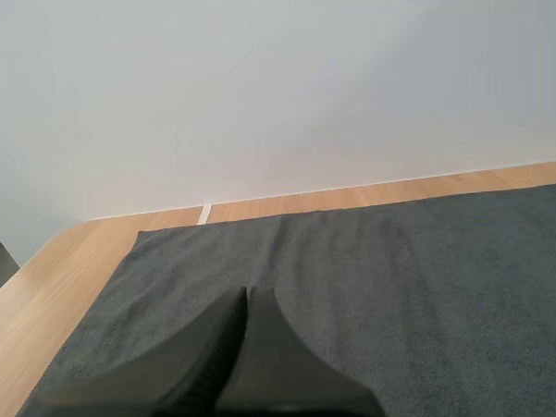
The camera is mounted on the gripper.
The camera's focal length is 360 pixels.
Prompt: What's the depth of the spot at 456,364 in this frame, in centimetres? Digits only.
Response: 23.3

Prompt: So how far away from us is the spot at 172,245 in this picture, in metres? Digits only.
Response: 0.426

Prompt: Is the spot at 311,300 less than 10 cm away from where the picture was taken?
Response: no

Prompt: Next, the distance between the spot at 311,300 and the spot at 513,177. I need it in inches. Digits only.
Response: 12.6

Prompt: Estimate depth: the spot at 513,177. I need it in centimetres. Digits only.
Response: 43.9

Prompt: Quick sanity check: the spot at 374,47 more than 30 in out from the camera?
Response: no

